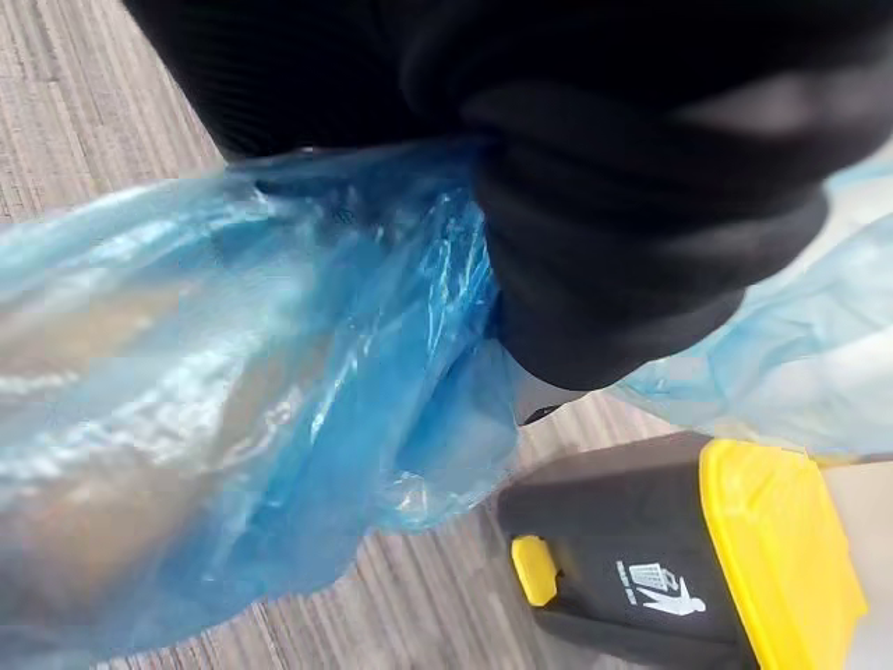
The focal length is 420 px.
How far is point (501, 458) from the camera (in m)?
0.11
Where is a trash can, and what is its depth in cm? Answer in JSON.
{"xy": [684, 559], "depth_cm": 48.0}
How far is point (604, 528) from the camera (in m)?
0.57
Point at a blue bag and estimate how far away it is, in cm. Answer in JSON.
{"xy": [211, 391], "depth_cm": 7.7}
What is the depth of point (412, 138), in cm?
7.1
